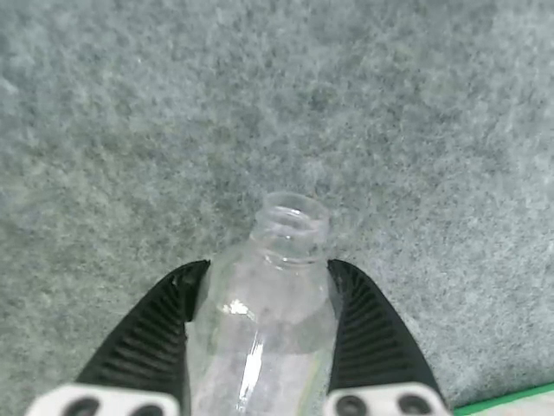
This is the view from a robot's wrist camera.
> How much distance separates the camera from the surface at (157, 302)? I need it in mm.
105
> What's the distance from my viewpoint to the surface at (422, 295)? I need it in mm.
163
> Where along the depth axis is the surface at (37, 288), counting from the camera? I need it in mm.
129
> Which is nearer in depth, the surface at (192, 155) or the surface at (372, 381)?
surface at (372, 381)
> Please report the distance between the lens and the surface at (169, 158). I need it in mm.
125
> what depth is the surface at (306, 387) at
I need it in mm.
153
